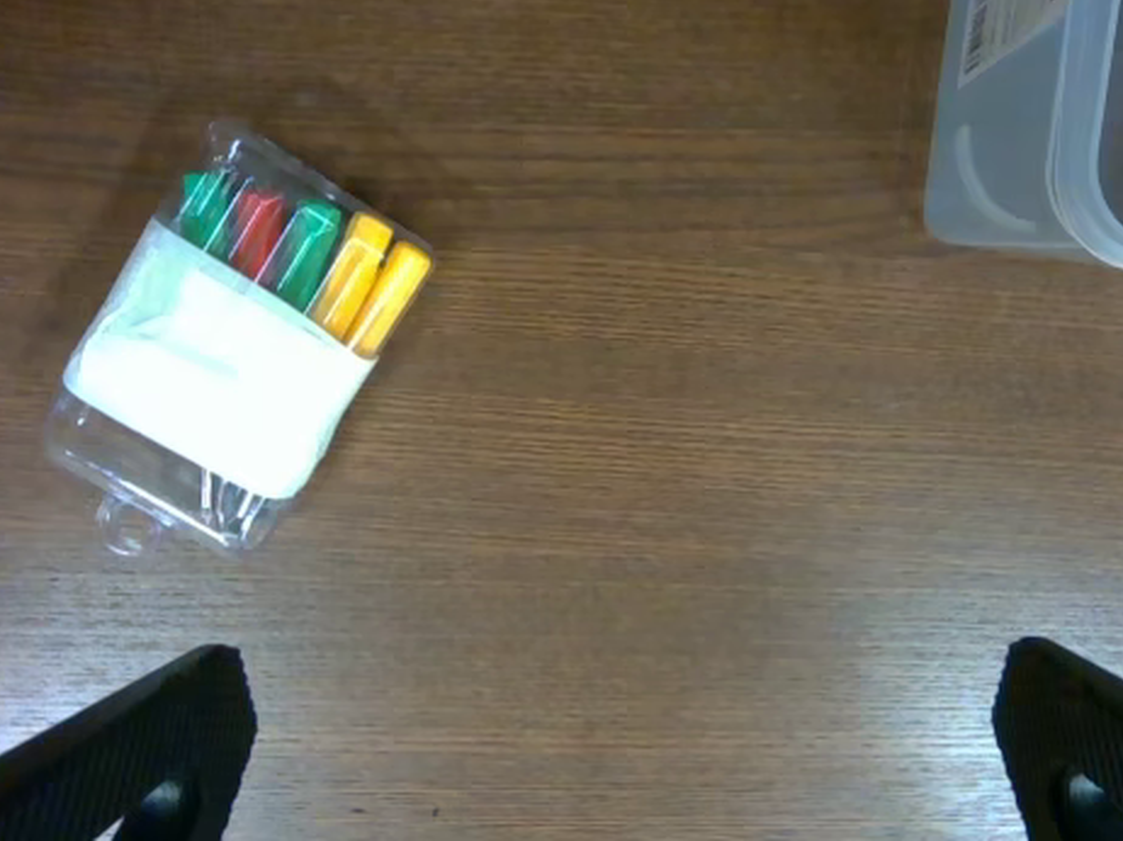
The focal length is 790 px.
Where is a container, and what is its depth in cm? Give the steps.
Location: (224, 356)
Edges: (108, 297), (333, 428)
Size in pixels = √((333 − 108)² + (428 − 297)²) = 260 px
Actual size ≈ 6.8 cm
Distance = focal length × actual size ÷ size in pixels = 790 × 6.8 ÷ 260 = 20.7 cm
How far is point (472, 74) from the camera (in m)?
0.236
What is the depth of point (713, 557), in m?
0.258
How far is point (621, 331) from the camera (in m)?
0.247
